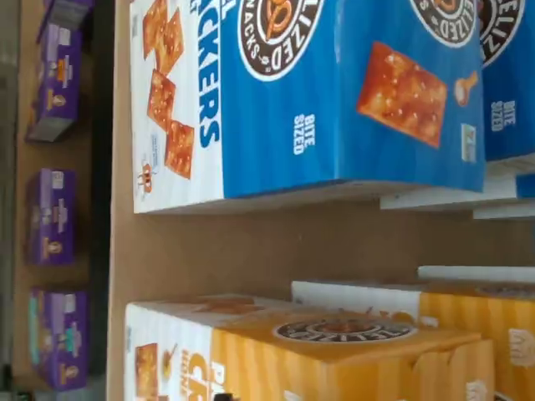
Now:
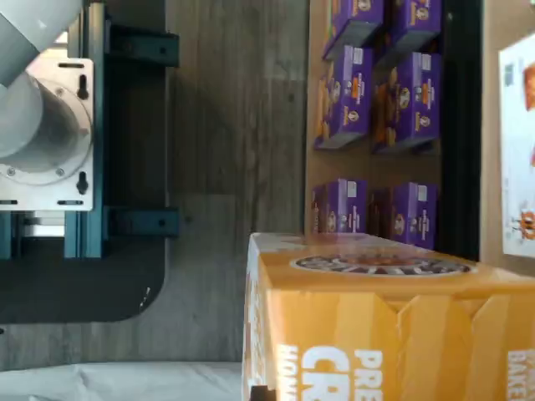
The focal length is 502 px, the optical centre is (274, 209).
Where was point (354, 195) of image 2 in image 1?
[60, 186]
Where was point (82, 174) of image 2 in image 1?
out of view
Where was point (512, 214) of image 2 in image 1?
[138, 170]
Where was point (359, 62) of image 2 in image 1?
[67, 42]
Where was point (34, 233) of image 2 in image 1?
out of view
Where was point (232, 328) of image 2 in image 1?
out of view
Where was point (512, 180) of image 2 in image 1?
[138, 134]
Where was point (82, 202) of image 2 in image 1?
out of view
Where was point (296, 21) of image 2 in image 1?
out of view
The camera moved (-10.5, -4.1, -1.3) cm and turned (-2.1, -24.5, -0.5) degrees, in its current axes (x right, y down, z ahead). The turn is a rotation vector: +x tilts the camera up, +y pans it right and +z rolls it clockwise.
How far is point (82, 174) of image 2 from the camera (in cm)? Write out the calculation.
In image 1: out of view, so can't triangulate
Depth by eye ≈ 62.7 cm
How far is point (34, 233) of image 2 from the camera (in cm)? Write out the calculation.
In image 1: out of view, so can't triangulate
Depth by eye ≈ 68.0 cm
